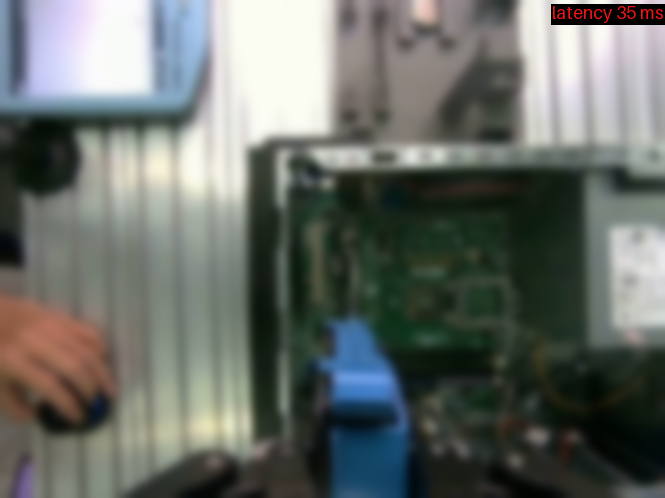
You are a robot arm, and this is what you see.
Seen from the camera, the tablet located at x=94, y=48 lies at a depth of 45.7 cm.
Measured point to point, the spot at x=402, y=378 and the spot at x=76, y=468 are 38.1 cm apart.
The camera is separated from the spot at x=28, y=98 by 44.9 cm.
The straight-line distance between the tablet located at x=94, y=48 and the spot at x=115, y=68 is 3.2 cm.
